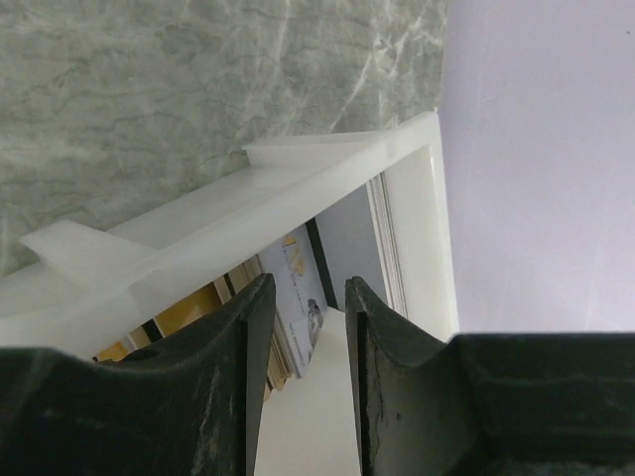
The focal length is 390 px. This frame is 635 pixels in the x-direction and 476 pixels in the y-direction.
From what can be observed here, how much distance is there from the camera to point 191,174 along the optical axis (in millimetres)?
164

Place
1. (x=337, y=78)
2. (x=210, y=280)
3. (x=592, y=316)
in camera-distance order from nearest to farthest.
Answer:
1. (x=210, y=280)
2. (x=337, y=78)
3. (x=592, y=316)

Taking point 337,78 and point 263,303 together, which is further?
point 337,78

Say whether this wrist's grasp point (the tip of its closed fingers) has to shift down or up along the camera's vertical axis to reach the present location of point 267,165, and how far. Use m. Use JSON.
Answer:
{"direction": "up", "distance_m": 0.048}

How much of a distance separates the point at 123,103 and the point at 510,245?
308 millimetres

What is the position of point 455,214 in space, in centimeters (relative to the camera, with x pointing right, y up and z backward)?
(12.3, 1.9, -36.5)

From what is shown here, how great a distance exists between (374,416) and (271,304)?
0.269 ft

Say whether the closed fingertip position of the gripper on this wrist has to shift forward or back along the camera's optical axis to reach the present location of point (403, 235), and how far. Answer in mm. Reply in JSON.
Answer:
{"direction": "forward", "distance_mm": 30}

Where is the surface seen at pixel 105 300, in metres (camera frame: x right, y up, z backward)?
(-0.041, -0.012, -0.072)

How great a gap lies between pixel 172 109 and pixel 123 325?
0.106 m

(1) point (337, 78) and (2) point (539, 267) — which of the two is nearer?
(1) point (337, 78)

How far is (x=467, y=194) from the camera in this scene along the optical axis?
0.356m

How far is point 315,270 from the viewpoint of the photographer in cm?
20.1

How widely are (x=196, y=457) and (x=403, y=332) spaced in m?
0.048

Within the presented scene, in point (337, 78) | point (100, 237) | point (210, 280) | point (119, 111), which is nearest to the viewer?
point (210, 280)

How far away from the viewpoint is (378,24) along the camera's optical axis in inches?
9.53

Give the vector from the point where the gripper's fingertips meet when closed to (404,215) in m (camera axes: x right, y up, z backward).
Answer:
(0.039, 0.026, -0.025)

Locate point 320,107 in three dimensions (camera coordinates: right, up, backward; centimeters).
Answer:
(-0.2, 7.0, -21.4)

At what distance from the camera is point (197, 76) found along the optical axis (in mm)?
160

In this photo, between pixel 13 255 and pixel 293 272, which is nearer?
pixel 13 255

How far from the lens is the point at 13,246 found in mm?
122

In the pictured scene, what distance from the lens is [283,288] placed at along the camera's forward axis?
0.599 feet

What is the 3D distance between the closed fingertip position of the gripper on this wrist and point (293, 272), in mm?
40

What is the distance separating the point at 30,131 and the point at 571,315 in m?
0.356

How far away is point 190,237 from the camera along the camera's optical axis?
0.086 meters

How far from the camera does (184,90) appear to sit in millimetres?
157

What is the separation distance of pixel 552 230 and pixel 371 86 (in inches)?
7.47
